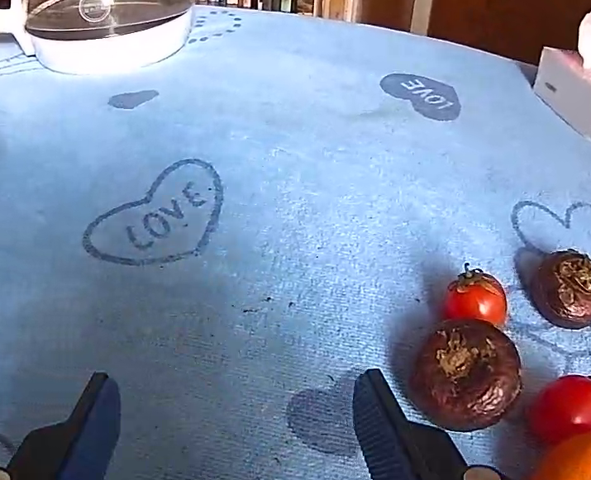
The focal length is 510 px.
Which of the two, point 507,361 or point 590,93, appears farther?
point 590,93

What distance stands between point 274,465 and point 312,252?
103 millimetres

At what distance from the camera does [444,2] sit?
106.6cm

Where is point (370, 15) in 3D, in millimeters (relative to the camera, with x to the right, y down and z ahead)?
(167, -471, 993)

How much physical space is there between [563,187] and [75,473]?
310 millimetres

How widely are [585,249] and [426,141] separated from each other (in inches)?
4.77

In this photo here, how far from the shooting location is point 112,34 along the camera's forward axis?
0.342m

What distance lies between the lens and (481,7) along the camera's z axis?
1029 mm

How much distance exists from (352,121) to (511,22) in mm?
926

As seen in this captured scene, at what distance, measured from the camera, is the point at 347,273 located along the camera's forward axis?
0.222m

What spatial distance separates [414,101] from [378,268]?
0.611 ft

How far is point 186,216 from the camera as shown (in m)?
0.239

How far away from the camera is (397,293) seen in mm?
216

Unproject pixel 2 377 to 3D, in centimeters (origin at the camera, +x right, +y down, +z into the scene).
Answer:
(-10.6, 5.1, 16.0)

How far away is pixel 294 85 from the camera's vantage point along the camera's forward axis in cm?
35.8

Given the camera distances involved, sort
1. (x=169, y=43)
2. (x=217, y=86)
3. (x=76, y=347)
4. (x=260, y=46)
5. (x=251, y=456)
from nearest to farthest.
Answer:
1. (x=251, y=456)
2. (x=76, y=347)
3. (x=217, y=86)
4. (x=169, y=43)
5. (x=260, y=46)

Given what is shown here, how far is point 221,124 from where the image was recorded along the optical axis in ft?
0.997

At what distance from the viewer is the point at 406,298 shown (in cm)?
21.5

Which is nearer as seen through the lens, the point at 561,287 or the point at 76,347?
the point at 76,347

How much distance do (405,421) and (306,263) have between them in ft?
0.431

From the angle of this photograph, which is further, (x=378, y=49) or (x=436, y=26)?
(x=436, y=26)

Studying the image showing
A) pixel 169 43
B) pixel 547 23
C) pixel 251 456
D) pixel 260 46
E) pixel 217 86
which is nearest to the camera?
pixel 251 456

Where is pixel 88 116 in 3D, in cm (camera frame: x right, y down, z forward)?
(-13.1, -8.1, 30.0)
